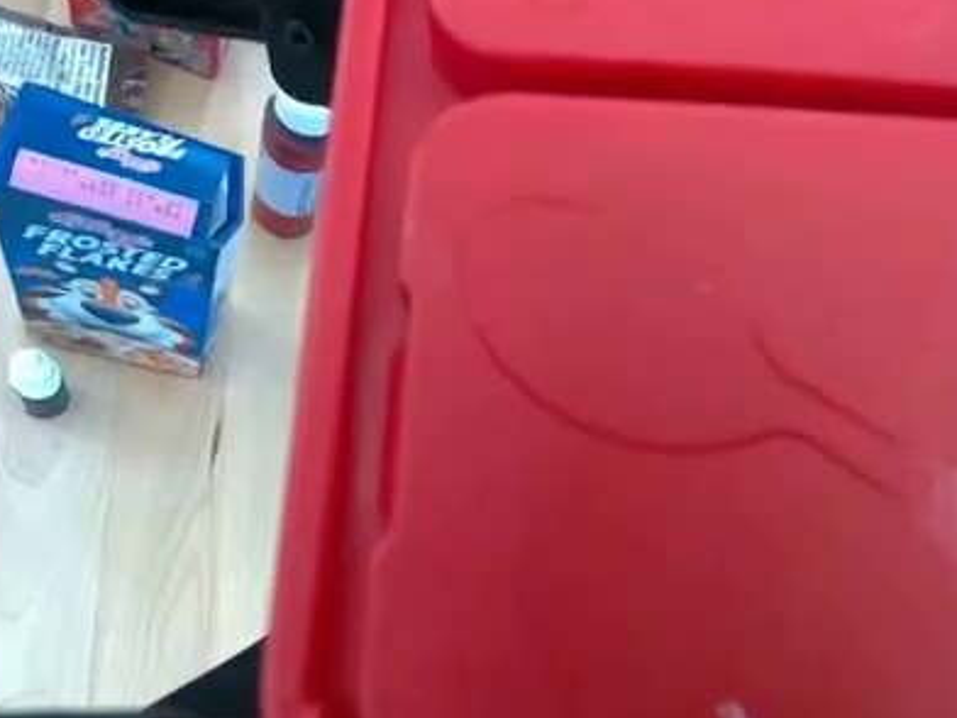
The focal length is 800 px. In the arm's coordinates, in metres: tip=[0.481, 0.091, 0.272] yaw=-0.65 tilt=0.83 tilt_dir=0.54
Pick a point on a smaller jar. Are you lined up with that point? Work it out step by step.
Smaller jar: at (291, 208)
Where the gripper would land if lowered straight down: (327, 694)
Offset right in the picture ≈ -0.046 m
Offset up in the picture ≈ 0.225 m
Picture right, in the arm's axes = (cos(yaw), sin(yaw)) = (cos(-0.65), sin(-0.65)) = (0.796, -0.605)
Picture up, in the arm's axes = (-sin(yaw), cos(yaw)) = (0.605, 0.796)
Move = offset right × picture right + offset up × picture up = -0.046 × (0.796, -0.605) + 0.225 × (0.605, 0.796) = (0.100, 0.207) m
New position = tip + move = (0.481, 0.091) + (0.100, 0.207) = (0.581, 0.298) m
Distance to move = √(0.100² + 0.207²) = 0.230 m
Lined up (within 0.02 m)? 0.230 ≥ 0.02, so no
